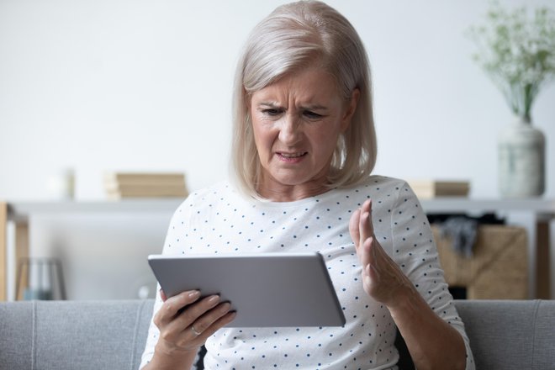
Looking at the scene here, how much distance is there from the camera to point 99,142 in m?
3.85

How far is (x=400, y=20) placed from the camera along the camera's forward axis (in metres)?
3.81

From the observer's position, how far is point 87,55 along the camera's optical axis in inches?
152

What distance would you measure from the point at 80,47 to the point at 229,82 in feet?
2.32

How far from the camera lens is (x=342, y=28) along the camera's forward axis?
162 cm

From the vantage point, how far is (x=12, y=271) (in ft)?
12.4

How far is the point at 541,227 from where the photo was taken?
369 cm

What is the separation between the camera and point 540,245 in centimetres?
370

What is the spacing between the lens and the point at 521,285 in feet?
11.2

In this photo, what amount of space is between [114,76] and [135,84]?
103 mm

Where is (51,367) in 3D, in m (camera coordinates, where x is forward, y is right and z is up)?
(1.71, -0.46, -0.37)

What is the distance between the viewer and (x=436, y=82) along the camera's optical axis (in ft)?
12.5

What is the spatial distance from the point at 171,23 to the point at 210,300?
2.73 meters

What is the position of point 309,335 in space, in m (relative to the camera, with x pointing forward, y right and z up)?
(1.51, 0.06, -0.27)

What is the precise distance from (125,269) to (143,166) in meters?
0.48

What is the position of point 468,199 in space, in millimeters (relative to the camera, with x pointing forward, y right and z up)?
(3326, 754, -58)

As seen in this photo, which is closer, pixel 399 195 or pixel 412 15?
pixel 399 195

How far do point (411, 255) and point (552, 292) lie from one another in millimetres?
2489

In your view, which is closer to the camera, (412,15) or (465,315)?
(465,315)

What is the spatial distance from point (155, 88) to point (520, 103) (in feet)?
5.32
